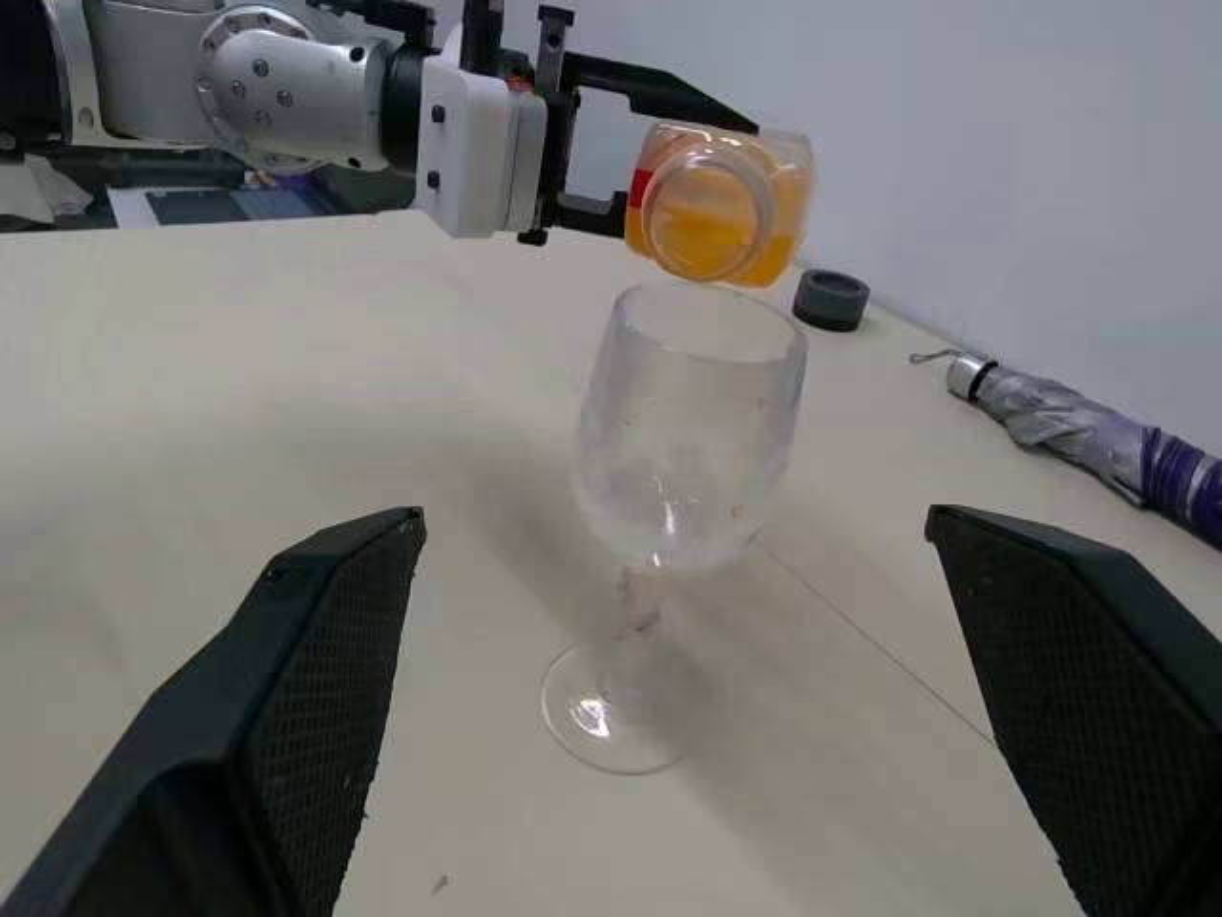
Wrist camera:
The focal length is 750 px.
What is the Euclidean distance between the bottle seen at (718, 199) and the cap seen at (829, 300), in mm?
463 mm.

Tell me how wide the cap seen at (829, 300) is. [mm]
60 mm.

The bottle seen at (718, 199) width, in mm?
60 mm.

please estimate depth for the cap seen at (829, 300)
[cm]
67.4 cm.

